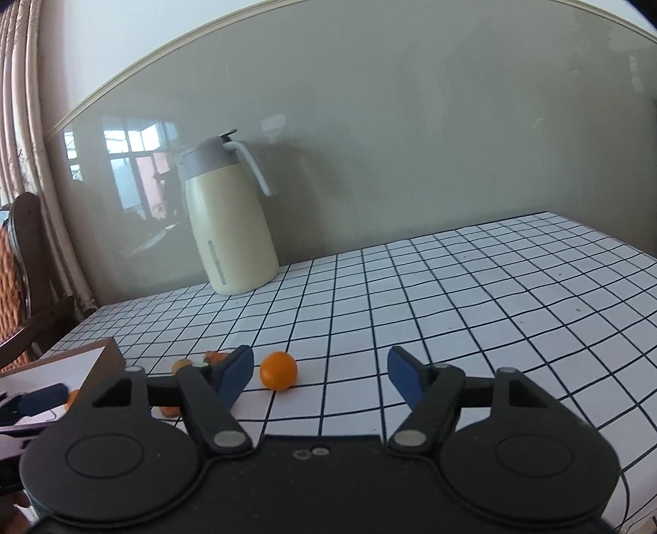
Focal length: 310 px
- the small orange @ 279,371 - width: 34mm
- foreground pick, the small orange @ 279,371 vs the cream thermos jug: The small orange
